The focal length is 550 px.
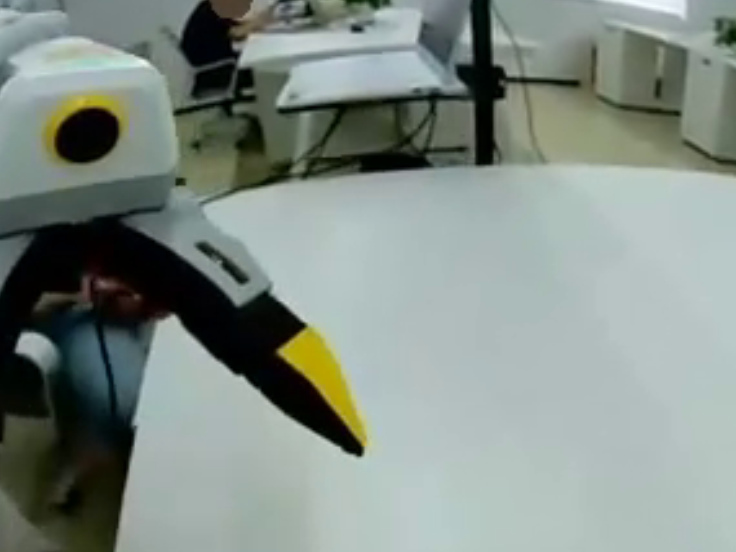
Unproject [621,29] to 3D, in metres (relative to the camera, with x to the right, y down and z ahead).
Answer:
(2.044, -2.113, 3.796)

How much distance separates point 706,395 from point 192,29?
3485mm

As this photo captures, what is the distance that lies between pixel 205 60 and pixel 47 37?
11.153 feet

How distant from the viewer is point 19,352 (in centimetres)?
74.7

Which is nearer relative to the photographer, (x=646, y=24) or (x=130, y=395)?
(x=130, y=395)

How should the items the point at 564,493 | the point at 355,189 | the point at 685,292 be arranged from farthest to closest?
1. the point at 355,189
2. the point at 685,292
3. the point at 564,493

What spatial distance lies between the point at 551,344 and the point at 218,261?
307 millimetres

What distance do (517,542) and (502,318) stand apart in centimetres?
21.7

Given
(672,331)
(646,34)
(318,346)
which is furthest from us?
(646,34)

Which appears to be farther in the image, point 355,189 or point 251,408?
point 355,189

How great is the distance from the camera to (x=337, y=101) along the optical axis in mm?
749

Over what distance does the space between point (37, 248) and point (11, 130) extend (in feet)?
0.17

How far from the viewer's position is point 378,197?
0.69 m

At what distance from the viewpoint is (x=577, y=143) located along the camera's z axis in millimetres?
3190

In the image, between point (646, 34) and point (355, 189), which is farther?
point (646, 34)

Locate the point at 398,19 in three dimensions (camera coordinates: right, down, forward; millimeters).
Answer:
(208, -1476, 2871)

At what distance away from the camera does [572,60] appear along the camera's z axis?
4.54m

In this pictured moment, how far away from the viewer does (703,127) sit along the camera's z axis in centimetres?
318.4

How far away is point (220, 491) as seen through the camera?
0.32 m

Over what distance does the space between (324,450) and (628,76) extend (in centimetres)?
464.4

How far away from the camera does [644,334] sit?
438mm

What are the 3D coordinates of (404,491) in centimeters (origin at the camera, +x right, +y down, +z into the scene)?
(2.4, 12.8, 31.1)

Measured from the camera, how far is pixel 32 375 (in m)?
0.78
